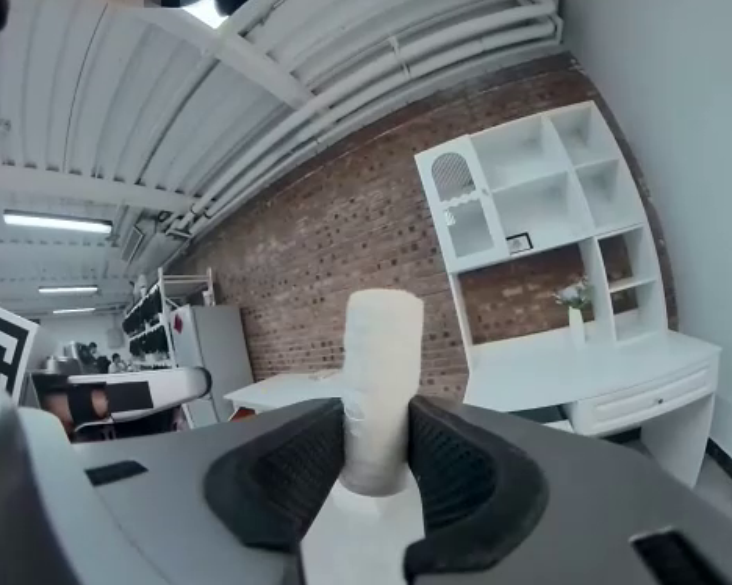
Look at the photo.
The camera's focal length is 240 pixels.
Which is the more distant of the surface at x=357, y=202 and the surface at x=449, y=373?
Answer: the surface at x=357, y=202
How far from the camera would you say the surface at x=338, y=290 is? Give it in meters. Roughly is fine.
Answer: 1.7 meters
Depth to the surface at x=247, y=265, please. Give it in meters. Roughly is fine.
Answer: 2.2 meters
